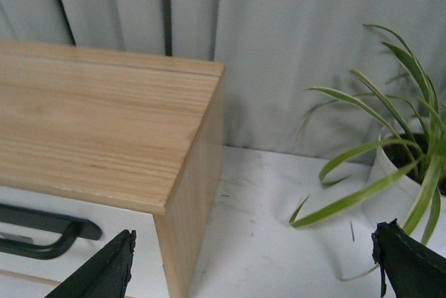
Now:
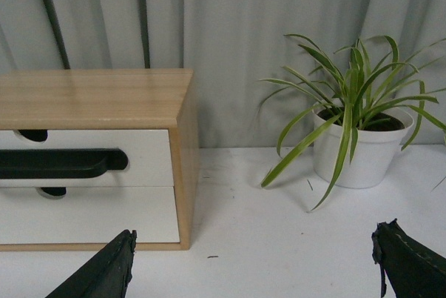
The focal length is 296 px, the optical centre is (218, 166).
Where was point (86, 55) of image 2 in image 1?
[91, 25]
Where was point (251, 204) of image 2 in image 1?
[272, 250]
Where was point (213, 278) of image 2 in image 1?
out of view
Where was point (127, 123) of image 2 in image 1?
[96, 198]
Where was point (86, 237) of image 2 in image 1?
[65, 280]
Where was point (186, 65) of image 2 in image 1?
[218, 52]
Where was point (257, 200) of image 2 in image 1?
[281, 245]
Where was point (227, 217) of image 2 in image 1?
[238, 267]
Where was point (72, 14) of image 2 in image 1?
out of view
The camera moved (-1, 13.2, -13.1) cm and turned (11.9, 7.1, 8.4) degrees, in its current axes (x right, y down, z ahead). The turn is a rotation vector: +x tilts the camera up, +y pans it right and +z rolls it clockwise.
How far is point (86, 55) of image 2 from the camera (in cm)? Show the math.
Match in image 1: (91, 25)
Lens distortion: small
Corrected for the turn = (91, 25) rotated by (-11.9, -7.1, -8.4) degrees = (40, 110)
Parallax in y = 110 - 55 = 55 px
Pixels from centre = 110 - 166 = -56 px
Depth = (focal length · move down - pixels from centre · move ahead) / parallax = (296 · 13.2 - (-56) · (-13.1)) / 55 = (3907.2 - 733.6) / 55 = 3173.6 / 55 = 57.7 cm
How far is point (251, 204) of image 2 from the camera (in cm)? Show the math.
Match in image 1: (272, 250)
Lens distortion: small
Corrected for the turn = (272, 250) rotated by (-11.9, -7.1, -8.4) degrees = (255, 312)
Parallax in y = 312 - 204 = 108 px
Pixels from centre = 312 - 166 = 146 px
Depth = (focal length · move down - pixels from centre · move ahead) / parallax = (296 · 13.2 - 146 · (-13.1)) / 108 = (3907.2 - (-1912.6)) / 108 = 5819.8 / 108 = 53.9 cm
